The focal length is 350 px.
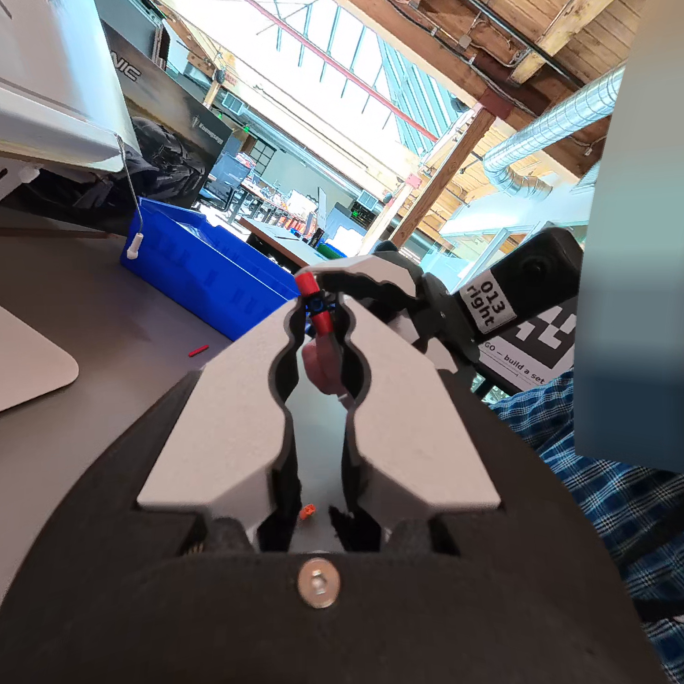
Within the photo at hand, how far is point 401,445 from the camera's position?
0.075 m

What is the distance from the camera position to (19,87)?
165mm

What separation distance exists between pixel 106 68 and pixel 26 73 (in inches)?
5.76

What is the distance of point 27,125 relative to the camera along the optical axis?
0.154m

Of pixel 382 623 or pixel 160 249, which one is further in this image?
pixel 160 249

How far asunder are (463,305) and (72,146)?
0.910 ft

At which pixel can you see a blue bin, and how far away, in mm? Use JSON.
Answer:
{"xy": [210, 275], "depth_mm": 490}

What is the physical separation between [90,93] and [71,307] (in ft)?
0.680

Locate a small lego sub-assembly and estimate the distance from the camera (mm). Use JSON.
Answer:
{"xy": [316, 310], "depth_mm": 138}

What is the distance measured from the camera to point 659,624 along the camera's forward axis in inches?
9.22

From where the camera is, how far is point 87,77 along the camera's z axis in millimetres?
237

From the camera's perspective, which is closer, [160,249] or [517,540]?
[517,540]

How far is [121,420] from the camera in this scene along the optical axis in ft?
0.891

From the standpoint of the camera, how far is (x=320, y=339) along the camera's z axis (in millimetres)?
145

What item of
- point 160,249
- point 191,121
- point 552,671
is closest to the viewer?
point 552,671

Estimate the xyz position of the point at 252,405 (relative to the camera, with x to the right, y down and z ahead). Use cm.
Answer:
(-2.1, 1.5, 8.2)

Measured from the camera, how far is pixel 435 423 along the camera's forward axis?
8.0 cm

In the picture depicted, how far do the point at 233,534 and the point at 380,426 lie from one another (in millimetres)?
36

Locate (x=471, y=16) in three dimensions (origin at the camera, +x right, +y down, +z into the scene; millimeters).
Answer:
(1240, -3170, 3503)
